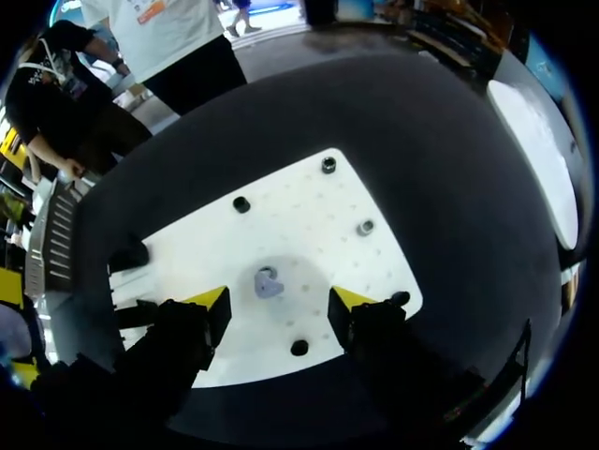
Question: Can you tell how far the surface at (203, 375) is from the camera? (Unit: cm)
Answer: 12.0

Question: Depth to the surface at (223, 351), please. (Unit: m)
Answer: 0.127

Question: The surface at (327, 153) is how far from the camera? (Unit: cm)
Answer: 17.1

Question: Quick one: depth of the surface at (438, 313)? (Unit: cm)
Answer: 11.5

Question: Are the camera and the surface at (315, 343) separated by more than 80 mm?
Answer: yes

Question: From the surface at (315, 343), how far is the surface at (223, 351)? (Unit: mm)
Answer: 74

